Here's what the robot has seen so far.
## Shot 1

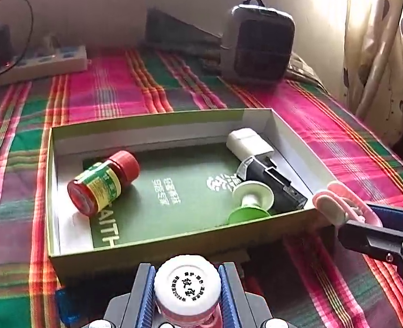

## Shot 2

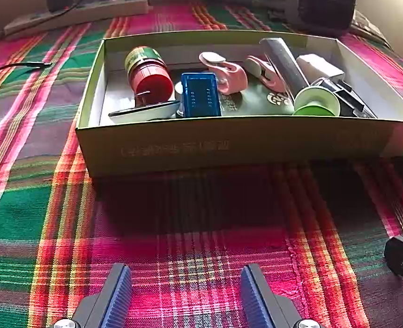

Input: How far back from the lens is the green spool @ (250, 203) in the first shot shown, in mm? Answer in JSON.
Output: {"estimate_mm": 218}
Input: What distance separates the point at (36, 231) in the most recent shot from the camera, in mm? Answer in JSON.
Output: {"estimate_mm": 134}
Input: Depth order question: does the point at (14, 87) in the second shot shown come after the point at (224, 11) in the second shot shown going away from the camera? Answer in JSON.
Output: {"estimate": false}
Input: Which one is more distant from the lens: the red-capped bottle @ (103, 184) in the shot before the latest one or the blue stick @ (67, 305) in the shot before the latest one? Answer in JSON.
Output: {"estimate": "red-capped bottle"}
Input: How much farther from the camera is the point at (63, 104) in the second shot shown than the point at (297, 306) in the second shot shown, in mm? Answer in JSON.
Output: {"estimate_mm": 108}
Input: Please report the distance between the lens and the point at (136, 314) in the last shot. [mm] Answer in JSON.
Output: {"estimate_mm": 108}
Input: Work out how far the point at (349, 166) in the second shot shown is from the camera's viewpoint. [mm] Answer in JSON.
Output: {"estimate_mm": 181}
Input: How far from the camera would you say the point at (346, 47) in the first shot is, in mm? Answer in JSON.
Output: {"estimate_mm": 560}
